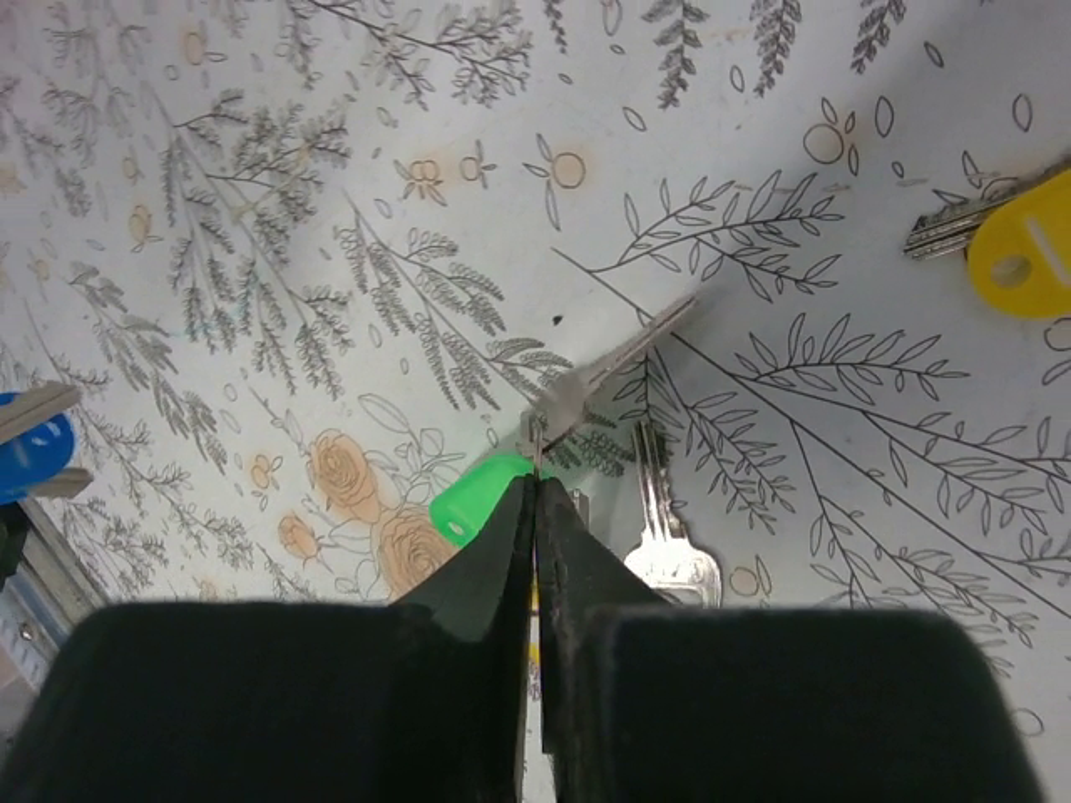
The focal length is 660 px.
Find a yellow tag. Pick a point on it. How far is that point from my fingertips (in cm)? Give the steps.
Where the fingertips would meet: at (538, 491), depth ≈ 14.9 cm
Yellow tag: at (1021, 250), depth ≈ 11.5 cm
Ahead = object depth − fingertip depth = 11.5 − 14.9 = -3.4 cm
Right of the fingertips ≈ 8.6 cm
Down from the fingertips ≈ -4.7 cm
Total distance = √(ahead² + right² + down²) = √((-3.4)² + 8.6² + (-4.7)²) = 10.4 cm
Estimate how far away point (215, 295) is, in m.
0.22
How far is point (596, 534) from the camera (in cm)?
17.5
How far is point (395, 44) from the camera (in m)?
0.17
